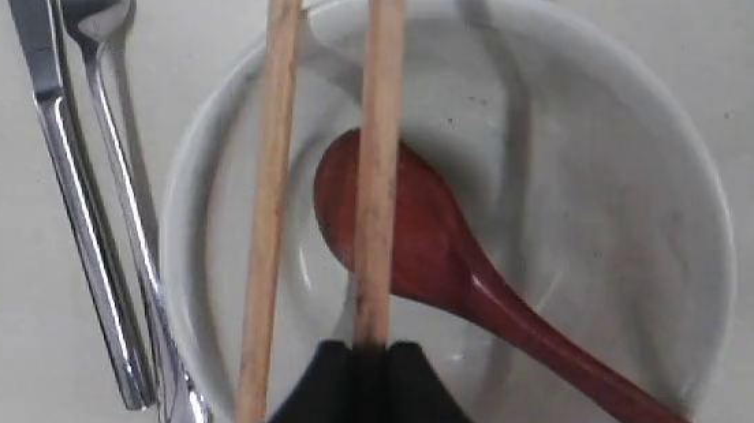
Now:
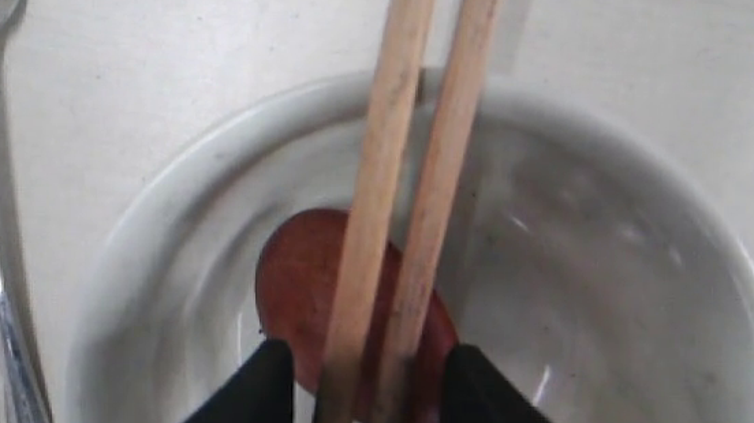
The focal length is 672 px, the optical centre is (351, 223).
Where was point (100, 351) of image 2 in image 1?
[191, 240]
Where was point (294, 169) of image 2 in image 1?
[328, 98]
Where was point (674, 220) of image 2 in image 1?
[614, 81]
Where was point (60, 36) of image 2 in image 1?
[161, 28]
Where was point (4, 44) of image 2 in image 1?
[124, 42]
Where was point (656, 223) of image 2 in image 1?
[605, 87]
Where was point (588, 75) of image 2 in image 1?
out of view
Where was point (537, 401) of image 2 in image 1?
[566, 281]
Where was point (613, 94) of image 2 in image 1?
[604, 0]
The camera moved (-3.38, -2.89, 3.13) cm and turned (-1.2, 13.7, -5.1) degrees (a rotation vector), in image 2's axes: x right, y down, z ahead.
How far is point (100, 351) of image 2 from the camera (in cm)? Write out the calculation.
Same point in image 1: (191, 240)
Lens distortion: small
Corrected for the turn = (191, 240) rotated by (1.2, -13.7, 5.1) degrees = (7, 204)
Disparity in y = 204 − 351 = -147 px
Pixels from centre = 204 − 223 = -19 px
Depth = (focal length × move down − pixels from centre × move ahead) ÷ disparity = (672 × (-2.89) − (-19) × 3.13) ÷ (-147) = (-1942.08 − (-59.47)) ÷ (-147) = -1882.61 ÷ (-147) = 12.8 cm
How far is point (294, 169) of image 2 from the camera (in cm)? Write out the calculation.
Same point in image 1: (328, 98)
Lens distortion: small
Corrected for the turn = (328, 98) rotated by (1.2, -13.7, 5.1) degrees = (175, 70)
Disparity in x = 175 − 294 = -119 px
Pixels from centre = 175 − 351 = -176 px
Depth = (focal length × move right − pixels from centre × move ahead) ÷ disparity = (672 × (-3.38) − (-176) × 3.13) ÷ (-119) = (-2271.36 − (-550.88)) ÷ (-119) = -1720.48 ÷ (-119) = 14.5 cm
